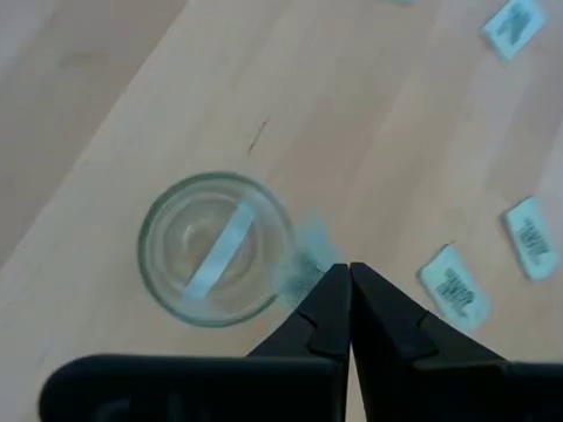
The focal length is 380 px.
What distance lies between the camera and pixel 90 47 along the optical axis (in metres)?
0.207

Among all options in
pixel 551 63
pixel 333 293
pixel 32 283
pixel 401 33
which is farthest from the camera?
pixel 551 63

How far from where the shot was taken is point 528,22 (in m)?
0.296

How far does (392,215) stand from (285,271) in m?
0.084

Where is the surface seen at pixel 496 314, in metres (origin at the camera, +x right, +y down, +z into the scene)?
(0.163, 0.079, 0.277)

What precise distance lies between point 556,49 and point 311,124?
0.235 m

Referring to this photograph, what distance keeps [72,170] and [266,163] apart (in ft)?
0.343

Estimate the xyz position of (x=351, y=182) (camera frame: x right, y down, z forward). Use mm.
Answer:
(46, -19, 247)

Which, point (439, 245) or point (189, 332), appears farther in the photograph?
point (439, 245)

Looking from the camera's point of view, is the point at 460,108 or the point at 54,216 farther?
the point at 460,108

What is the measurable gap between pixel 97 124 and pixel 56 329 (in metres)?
0.108

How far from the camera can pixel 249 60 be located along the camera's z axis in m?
0.231

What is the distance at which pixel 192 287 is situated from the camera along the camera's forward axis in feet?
0.704

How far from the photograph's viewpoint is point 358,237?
0.810 ft

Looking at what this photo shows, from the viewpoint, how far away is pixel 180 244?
21.3cm

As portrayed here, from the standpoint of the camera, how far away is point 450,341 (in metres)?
0.061

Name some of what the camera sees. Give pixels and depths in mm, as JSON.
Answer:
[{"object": "white strip", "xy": [217, 251], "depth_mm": 218}, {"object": "cup", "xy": [163, 276], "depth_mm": 211}]

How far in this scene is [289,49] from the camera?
23.9 centimetres
